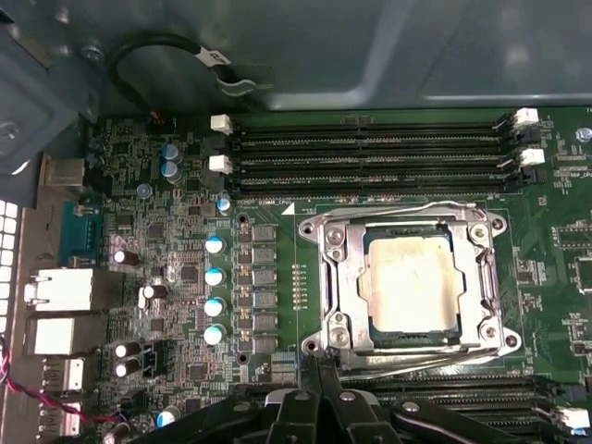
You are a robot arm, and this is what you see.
In this image, the depth of the motherboard at x=166, y=184 is roughly 185 millimetres.
From the lens, point x=487, y=40 is about 143 millimetres away.
The z-distance from the camera to point x=347, y=390 is 116 millimetres.
The distance between the lens and point x=130, y=32 is 132 millimetres.
In the real scene, point x=347, y=390 and the motherboard at x=166, y=184 are separated by 129 millimetres, point to point.
Point x=506, y=425 has a depth from the camera of 161 millimetres.
Measured from the camera, point x=376, y=53 is 152 millimetres away.
